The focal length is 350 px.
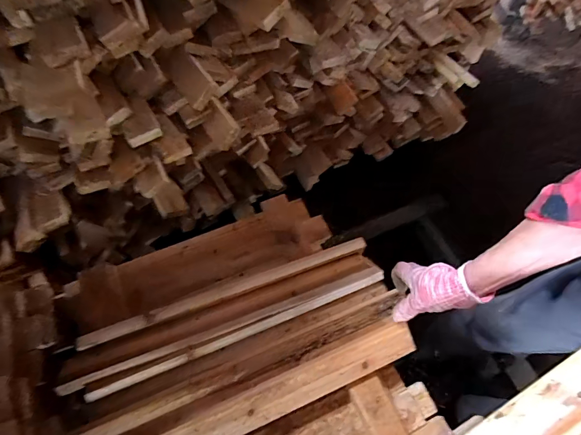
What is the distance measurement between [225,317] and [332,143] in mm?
601

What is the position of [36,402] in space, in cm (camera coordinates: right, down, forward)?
(-35.9, 26.2, 49.3)

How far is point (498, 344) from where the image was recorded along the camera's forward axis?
24.97 inches

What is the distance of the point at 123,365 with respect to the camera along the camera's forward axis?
516 millimetres

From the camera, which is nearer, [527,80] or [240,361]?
[240,361]

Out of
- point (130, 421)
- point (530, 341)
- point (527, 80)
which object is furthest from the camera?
point (527, 80)

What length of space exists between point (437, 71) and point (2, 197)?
1.067m

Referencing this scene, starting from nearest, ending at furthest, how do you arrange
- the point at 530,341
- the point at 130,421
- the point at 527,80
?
1. the point at 130,421
2. the point at 530,341
3. the point at 527,80

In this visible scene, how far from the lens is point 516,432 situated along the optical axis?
0.346 meters

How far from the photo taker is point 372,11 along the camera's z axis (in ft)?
2.307

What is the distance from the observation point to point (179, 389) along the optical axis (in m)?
0.520

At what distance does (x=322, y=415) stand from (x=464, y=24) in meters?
0.910

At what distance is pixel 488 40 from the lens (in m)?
0.887

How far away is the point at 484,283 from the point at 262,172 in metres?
0.597

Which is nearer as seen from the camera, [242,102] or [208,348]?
[208,348]

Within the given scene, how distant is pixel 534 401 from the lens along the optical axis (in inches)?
14.24

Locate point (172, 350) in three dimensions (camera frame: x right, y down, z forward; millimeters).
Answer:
(-178, 201, 526)

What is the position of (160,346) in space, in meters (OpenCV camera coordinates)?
(-0.197, 0.196, 0.529)

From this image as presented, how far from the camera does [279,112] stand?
75.3 cm

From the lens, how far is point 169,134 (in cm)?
58.3

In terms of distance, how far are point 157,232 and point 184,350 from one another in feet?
1.583

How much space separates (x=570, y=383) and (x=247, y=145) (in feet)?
2.136

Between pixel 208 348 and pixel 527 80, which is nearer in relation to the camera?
pixel 208 348
